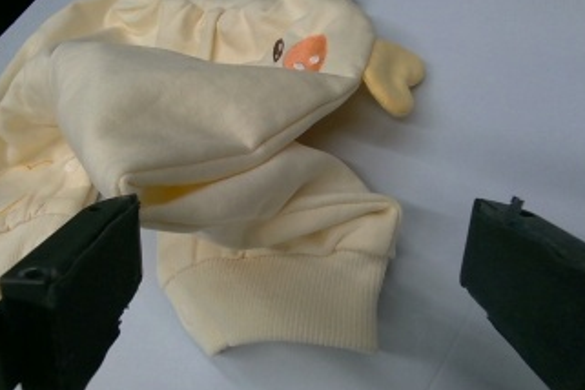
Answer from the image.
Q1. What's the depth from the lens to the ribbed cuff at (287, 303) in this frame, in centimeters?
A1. around 14.6cm

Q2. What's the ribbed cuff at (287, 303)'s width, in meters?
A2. around 0.030m

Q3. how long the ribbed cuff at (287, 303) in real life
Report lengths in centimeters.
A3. around 7.9cm

